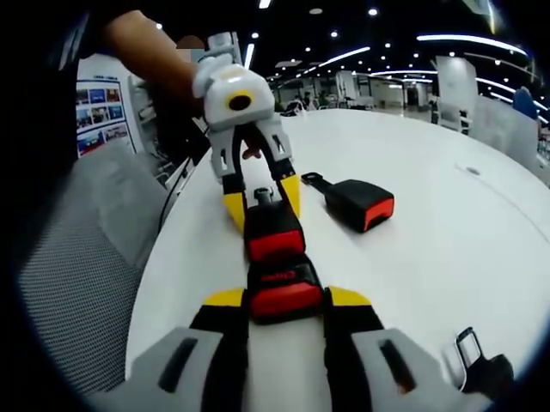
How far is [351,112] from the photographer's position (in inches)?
42.85

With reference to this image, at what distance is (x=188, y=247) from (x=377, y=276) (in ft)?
0.660

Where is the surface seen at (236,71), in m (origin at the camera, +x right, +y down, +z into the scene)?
(-0.045, -0.141, 0.140)

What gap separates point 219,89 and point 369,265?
0.681 feet

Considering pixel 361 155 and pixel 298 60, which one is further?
pixel 298 60

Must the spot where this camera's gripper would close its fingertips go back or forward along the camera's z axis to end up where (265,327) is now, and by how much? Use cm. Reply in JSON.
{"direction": "back", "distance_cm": 1.8}

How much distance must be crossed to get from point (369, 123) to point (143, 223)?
0.869 metres

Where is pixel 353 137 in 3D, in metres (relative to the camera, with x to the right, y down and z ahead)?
(0.214, -0.216, 0.477)

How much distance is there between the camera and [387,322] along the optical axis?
90 mm

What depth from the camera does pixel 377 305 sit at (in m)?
0.103

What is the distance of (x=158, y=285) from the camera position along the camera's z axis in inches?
5.87

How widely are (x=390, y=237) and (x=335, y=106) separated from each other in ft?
18.146

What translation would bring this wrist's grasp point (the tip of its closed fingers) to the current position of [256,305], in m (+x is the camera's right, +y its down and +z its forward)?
(-0.020, -0.002, -0.023)

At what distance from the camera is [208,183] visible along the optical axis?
36.0 cm

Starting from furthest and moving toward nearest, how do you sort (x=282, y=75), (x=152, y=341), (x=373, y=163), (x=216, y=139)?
(x=282, y=75) → (x=373, y=163) → (x=216, y=139) → (x=152, y=341)

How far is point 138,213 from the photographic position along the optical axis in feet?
0.761

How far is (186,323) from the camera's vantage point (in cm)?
11.3

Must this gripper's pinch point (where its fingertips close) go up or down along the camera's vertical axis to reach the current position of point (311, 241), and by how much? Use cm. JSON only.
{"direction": "up", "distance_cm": 3.2}

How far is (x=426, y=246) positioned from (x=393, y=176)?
156 millimetres

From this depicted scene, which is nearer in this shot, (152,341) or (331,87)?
(152,341)

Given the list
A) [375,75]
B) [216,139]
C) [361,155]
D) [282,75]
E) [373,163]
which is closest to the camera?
[216,139]

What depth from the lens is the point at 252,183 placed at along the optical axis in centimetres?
31.4

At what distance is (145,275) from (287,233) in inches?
7.01

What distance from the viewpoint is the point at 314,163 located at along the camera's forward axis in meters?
0.340

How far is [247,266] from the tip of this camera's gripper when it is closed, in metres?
0.050

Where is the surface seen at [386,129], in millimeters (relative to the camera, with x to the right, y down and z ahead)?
(392, -305, 548)

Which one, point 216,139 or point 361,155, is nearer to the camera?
point 216,139
